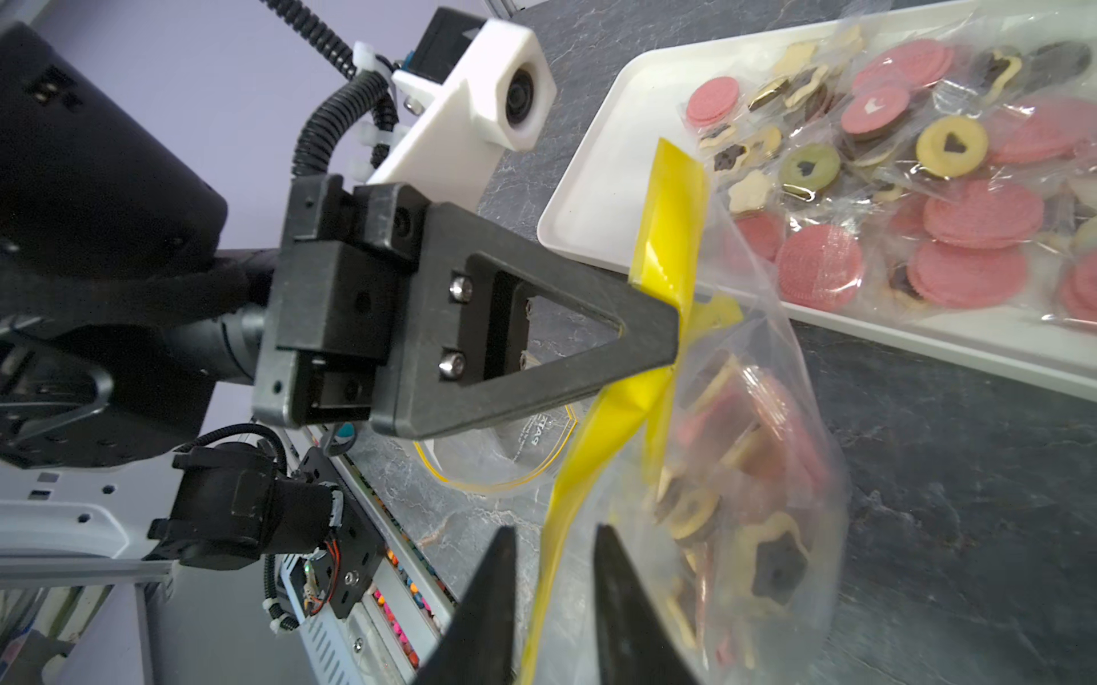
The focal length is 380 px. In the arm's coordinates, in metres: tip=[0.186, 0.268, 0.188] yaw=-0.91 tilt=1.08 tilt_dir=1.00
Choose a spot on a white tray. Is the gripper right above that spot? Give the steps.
White tray: at (1000, 341)
Going straight down, the gripper lands at: (553, 551)
Offset right in the picture: about 0.158 m
Offset up in the picture: about 0.091 m
Picture right, in the arm's axes = (cos(yaw), sin(yaw)) = (cos(-0.91), sin(-0.91)) = (0.614, -0.790)
Picture up, in the arm's axes = (-sin(yaw), cos(yaw)) = (0.790, 0.614)
Move = offset right * picture right + offset up * picture up = 0.158 * (0.614, -0.790) + 0.091 * (0.790, 0.614) = (0.169, -0.069) m
Target = tip + move = (0.186, 0.268) + (0.169, -0.069) = (0.355, 0.199) m
Distance to move = sqrt(0.169^2 + (-0.069)^2) = 0.183 m
Lined up (within 0.02 m)? 0.183 >= 0.02, so no
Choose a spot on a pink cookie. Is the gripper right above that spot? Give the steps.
Pink cookie: at (714, 98)
Going straight down, the gripper lands at: (553, 551)
Offset right in the picture: about 0.071 m
Offset up in the picture: about 0.336 m
Picture right, in the arm's axes = (cos(yaw), sin(yaw)) = (cos(-0.91), sin(-0.91)) = (0.614, -0.790)
Picture up, in the arm's axes = (-sin(yaw), cos(yaw)) = (0.790, 0.614)
Move = offset right * picture right + offset up * picture up = 0.071 * (0.614, -0.790) + 0.336 * (0.790, 0.614) = (0.309, 0.150) m
Target = tip + move = (0.186, 0.268) + (0.309, 0.150) = (0.495, 0.418) m
Distance to move = sqrt(0.309^2 + 0.150^2) = 0.343 m
Lined up (within 0.02 m)? 0.343 >= 0.02, so no
